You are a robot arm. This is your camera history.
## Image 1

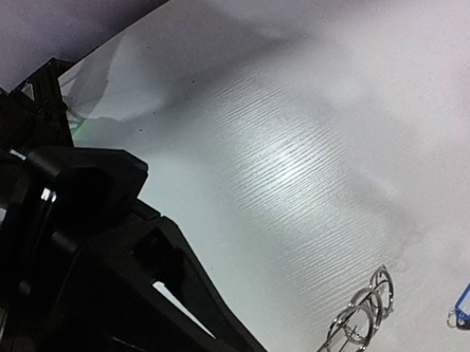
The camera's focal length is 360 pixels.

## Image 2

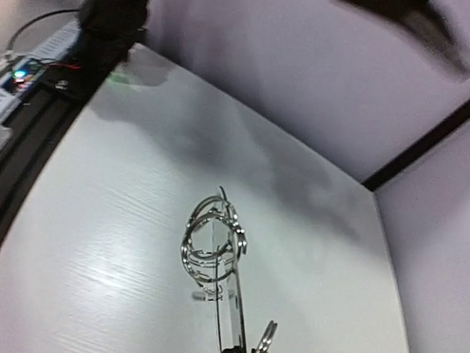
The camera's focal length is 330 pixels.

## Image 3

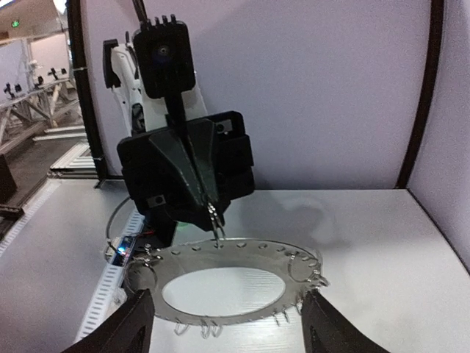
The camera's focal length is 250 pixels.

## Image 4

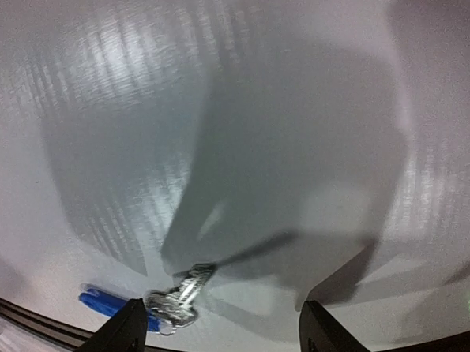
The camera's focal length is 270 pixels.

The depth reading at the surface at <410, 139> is 6.3 cm.
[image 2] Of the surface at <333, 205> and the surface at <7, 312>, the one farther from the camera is the surface at <333, 205>.
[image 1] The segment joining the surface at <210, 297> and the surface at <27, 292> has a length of 6.6 cm.
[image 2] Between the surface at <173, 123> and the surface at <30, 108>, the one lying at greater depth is the surface at <173, 123>.
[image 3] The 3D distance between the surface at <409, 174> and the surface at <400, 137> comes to 14.4 cm.
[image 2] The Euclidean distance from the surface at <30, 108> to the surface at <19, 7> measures 26.4 cm.
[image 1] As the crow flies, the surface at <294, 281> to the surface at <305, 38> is 31.8 cm.
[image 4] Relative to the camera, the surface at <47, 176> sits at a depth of 9.3 cm.
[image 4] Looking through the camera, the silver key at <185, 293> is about 10.7 cm away.
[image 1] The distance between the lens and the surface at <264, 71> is 46.5 cm.
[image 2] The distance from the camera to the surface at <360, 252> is 62.4 cm.
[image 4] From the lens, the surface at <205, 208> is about 8.5 cm away.
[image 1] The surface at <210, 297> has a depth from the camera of 12.9 cm.
